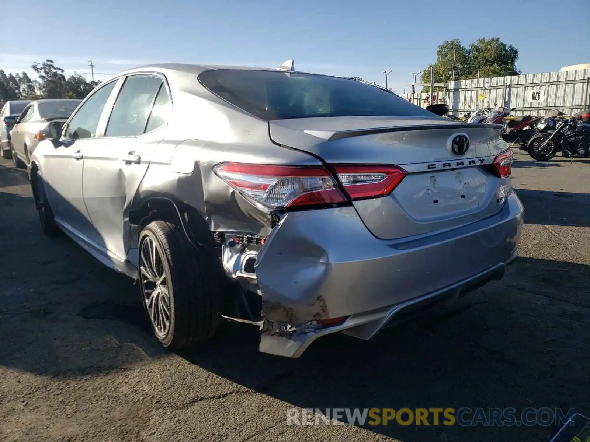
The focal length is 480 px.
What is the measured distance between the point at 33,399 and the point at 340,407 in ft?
4.93

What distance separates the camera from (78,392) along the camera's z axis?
2.43m

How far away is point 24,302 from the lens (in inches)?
140

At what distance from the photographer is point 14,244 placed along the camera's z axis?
16.8 feet

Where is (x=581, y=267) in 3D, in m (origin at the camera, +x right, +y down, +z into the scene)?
(2.44, 0.40, 4.09)

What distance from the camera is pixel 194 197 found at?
7.57ft

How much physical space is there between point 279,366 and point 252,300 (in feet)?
2.08

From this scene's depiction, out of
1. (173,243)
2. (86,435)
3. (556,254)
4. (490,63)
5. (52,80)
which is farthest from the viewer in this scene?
(490,63)

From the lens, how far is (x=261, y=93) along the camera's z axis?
8.98 feet

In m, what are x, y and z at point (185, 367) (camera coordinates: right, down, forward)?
(-0.60, 0.81, 2.65)

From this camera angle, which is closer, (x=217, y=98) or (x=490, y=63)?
(x=217, y=98)

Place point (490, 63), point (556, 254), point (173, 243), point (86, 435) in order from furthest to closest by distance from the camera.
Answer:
point (490, 63) > point (556, 254) > point (173, 243) > point (86, 435)

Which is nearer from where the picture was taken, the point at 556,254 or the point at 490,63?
the point at 556,254

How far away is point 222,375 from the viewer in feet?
8.39

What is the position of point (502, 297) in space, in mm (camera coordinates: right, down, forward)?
(1520, 558, 3523)

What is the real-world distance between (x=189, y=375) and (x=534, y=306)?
2389 mm

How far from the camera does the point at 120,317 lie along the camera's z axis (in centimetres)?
328

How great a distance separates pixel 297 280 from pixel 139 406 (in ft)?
3.49

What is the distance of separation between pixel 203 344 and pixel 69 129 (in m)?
2.58

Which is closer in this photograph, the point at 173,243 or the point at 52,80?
the point at 173,243

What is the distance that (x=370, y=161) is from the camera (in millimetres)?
2020

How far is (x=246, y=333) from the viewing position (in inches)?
118

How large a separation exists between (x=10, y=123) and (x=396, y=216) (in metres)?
12.2
